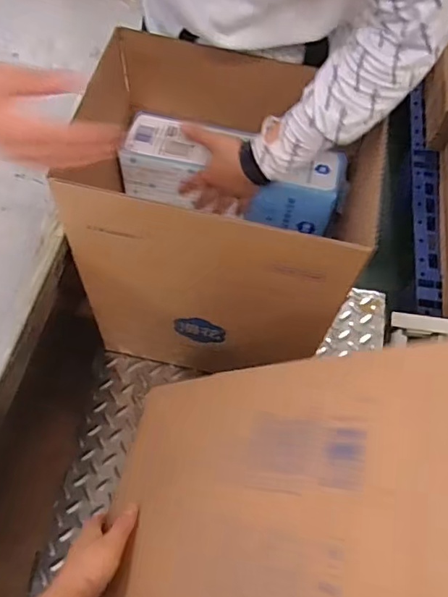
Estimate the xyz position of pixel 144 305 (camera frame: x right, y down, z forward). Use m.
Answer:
(-0.119, 0.011, 0.779)

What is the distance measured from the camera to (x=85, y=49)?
83.8 cm

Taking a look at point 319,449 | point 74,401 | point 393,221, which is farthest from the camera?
point 393,221

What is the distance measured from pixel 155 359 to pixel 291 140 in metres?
0.461

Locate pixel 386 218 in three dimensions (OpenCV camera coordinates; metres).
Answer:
(0.540, -0.264, 1.763)

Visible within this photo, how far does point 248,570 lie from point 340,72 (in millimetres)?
492

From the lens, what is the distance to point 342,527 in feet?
1.239

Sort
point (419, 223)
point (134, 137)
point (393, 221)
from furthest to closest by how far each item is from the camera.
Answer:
point (393, 221) → point (419, 223) → point (134, 137)

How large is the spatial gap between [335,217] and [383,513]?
1.670 ft

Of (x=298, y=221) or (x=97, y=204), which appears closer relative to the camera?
(x=97, y=204)

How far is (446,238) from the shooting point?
4.800 ft

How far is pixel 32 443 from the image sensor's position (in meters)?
1.104

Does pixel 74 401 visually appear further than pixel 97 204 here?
Yes

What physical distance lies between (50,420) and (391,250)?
3.789ft

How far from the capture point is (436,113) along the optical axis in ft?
5.315

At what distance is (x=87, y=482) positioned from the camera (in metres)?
0.843

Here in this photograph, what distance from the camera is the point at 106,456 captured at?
0.871 meters

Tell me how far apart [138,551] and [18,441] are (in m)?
0.658

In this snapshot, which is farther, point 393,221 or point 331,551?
point 393,221

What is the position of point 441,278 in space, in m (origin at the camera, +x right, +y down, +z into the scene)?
(0.588, -0.052, 1.434)

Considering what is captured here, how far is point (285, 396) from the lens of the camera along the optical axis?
1.600 ft

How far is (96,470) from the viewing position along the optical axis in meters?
0.856

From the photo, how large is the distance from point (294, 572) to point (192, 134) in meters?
0.533
